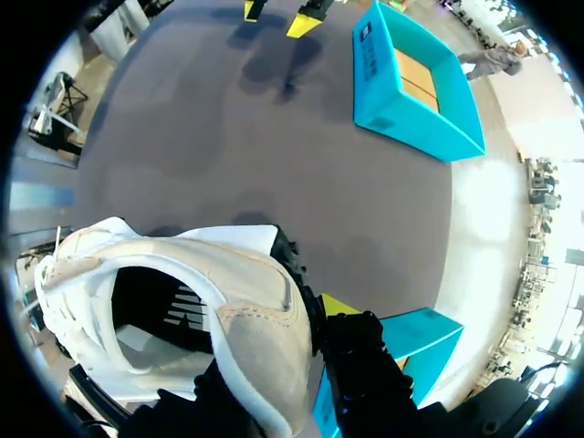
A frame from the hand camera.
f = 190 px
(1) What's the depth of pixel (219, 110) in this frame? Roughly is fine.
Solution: 27 centimetres
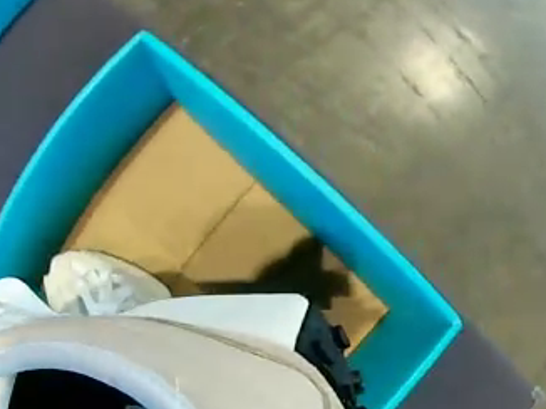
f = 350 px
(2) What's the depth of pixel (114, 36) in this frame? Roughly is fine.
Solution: 42 centimetres
